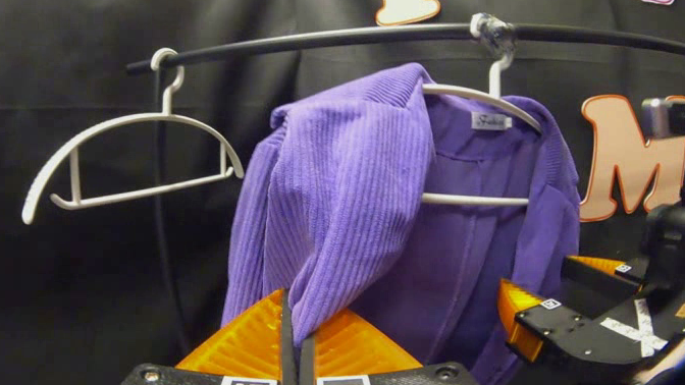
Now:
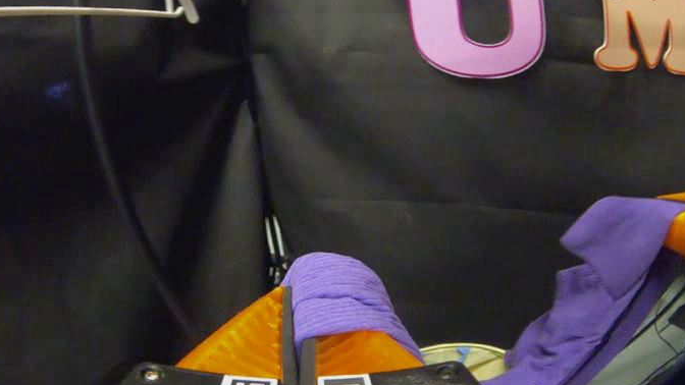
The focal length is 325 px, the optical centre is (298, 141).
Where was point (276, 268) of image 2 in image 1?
hidden
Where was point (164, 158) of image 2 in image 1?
[198, 266]
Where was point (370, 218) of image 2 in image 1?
hidden
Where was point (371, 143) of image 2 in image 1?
hidden
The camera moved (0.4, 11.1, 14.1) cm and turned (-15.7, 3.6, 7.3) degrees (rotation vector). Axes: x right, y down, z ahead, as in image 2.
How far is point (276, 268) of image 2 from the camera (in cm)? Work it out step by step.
In image 1: hidden, so can't triangulate
Depth by eye ≈ 78.3 cm
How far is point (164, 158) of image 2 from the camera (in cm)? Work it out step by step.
In image 1: (198, 266)
Lens distortion: too large to triangulate
Depth by eye ≈ 48.9 cm
